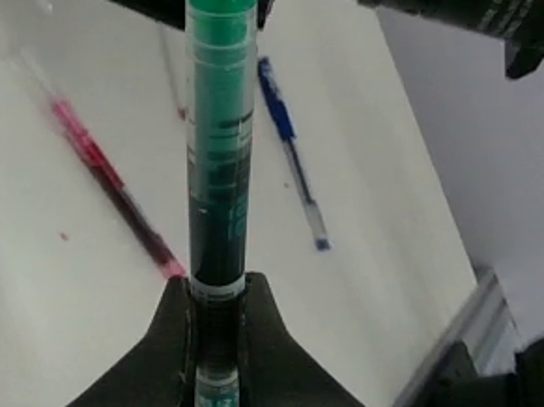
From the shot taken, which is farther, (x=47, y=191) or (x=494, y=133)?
(x=494, y=133)

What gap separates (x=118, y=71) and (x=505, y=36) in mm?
216

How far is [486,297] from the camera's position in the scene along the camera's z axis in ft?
2.74

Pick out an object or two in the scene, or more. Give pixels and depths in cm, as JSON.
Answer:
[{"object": "red pen", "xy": [107, 178], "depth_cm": 36.6}]

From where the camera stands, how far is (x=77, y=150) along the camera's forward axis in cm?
35.6

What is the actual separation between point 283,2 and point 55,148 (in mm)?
329

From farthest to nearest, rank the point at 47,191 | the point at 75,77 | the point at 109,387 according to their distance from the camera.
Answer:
the point at 75,77 > the point at 47,191 > the point at 109,387

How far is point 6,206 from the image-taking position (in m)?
0.31

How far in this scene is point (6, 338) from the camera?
291 millimetres

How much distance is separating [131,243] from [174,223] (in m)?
0.04

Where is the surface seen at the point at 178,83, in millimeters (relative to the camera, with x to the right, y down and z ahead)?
(-58, -74, 445)

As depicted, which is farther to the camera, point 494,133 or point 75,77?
point 494,133

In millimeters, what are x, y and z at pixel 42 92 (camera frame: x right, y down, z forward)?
(-111, -54, 347)

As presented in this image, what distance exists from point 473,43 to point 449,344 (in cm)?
35.2

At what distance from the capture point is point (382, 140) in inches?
28.21

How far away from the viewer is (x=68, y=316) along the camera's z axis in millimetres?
322

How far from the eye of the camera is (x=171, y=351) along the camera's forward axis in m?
0.10

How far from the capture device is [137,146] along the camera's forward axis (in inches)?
15.65
